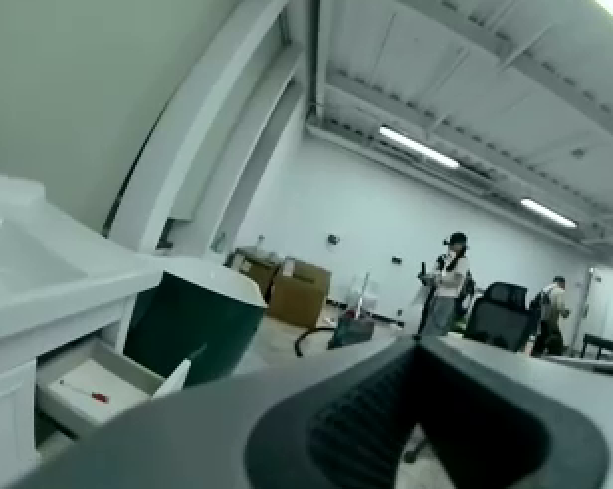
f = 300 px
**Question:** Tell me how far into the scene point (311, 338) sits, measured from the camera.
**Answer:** 117.8 in

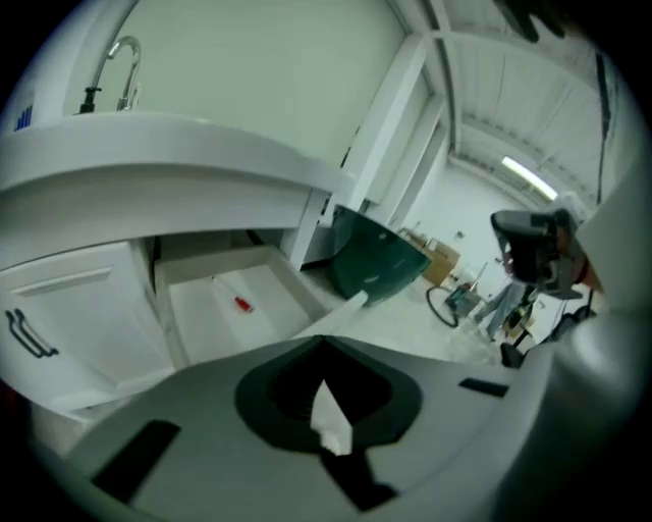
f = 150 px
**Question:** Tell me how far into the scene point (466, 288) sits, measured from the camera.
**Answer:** 55.6 in

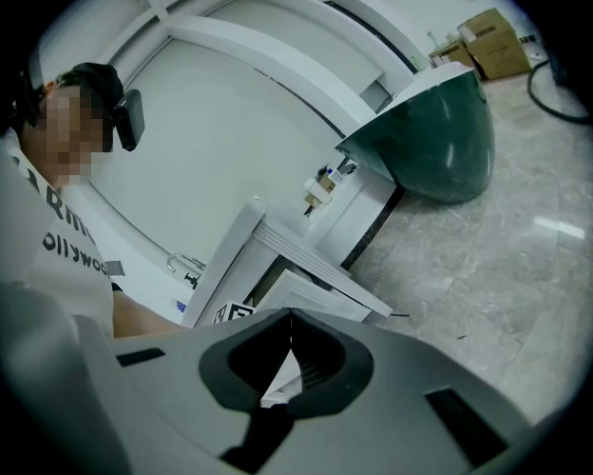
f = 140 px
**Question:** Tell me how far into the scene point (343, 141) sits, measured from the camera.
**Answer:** 16.5 in

